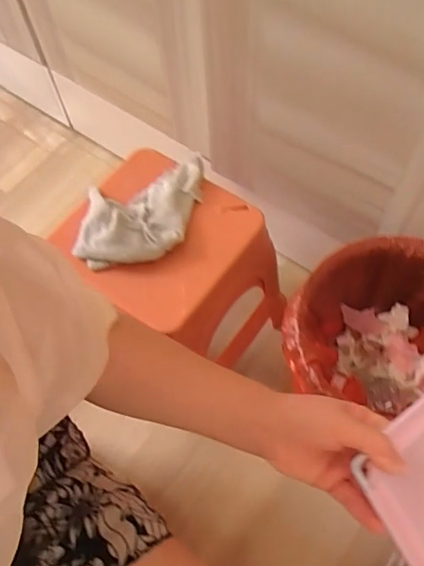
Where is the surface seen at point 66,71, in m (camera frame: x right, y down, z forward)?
(-0.273, -0.385, 1.010)

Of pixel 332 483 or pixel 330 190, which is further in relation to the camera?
pixel 330 190

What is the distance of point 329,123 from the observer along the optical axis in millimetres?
636

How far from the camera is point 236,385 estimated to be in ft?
1.131

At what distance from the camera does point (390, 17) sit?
500mm

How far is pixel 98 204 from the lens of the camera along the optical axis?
630 millimetres

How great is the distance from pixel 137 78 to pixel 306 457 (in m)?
0.723

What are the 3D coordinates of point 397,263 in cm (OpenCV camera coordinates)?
(24.4, -1.7, 61.0)

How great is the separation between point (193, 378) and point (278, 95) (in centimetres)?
45.2

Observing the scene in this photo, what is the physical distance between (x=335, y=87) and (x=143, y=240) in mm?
291

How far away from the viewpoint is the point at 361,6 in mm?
510

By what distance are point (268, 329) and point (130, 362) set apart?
57.4cm

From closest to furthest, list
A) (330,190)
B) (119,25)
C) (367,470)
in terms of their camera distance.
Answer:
1. (367,470)
2. (330,190)
3. (119,25)

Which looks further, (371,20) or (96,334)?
(371,20)

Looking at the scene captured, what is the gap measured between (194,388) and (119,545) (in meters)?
0.123

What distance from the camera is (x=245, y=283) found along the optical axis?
2.201ft

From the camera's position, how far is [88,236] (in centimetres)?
61.7

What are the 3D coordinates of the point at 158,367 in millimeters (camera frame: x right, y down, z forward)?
(-38, 66, 344)

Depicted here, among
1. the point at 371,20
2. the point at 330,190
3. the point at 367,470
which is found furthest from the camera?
the point at 330,190

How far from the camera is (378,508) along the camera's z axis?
0.961ft

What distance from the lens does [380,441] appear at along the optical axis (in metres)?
0.304

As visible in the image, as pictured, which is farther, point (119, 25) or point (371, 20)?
point (119, 25)

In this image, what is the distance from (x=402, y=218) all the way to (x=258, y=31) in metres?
0.301
